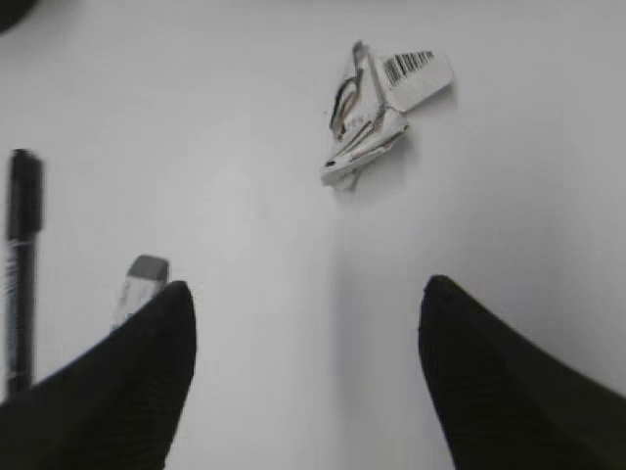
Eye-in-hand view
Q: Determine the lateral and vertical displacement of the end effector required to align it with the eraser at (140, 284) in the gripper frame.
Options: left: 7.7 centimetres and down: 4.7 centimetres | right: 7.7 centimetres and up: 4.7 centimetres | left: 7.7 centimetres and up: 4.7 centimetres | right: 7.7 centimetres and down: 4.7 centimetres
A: left: 7.7 centimetres and down: 4.7 centimetres
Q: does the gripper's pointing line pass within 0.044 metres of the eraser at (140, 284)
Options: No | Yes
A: No
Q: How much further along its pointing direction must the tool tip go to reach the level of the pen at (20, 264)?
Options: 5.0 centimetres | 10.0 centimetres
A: 10.0 centimetres
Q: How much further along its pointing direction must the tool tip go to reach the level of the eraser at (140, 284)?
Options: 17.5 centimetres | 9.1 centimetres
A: 9.1 centimetres
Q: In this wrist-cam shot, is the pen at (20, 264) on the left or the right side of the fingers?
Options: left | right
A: left
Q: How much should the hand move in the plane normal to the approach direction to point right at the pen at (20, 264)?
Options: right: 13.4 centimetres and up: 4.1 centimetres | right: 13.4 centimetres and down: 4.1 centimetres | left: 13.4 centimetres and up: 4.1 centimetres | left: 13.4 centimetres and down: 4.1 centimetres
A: left: 13.4 centimetres and down: 4.1 centimetres
